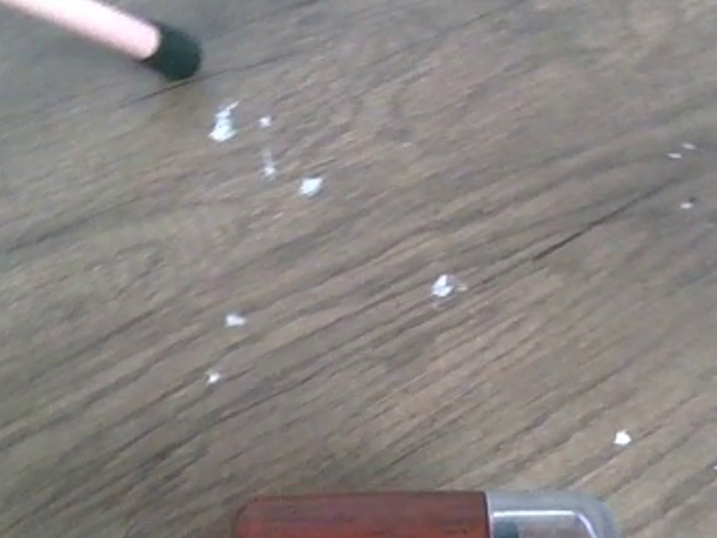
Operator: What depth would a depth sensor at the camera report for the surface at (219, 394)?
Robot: Around 28.8 cm
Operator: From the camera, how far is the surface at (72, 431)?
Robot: Around 28.1 cm
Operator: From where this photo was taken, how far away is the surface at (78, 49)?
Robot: Around 36.0 cm
